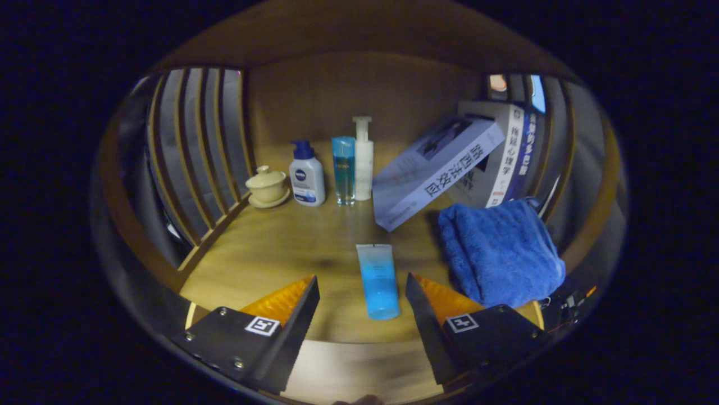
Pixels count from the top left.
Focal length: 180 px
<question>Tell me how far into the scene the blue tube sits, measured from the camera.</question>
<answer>Depth: 17.8 cm.</answer>
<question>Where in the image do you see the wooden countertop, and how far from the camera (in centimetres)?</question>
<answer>(281, 248), 25.4 cm</answer>
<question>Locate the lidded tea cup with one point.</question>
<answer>(267, 185)</answer>
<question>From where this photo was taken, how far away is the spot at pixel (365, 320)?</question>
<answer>Roughly 16.0 cm from the viewpoint.</answer>
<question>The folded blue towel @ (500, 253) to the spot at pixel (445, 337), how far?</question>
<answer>Straight line: 15.4 cm.</answer>
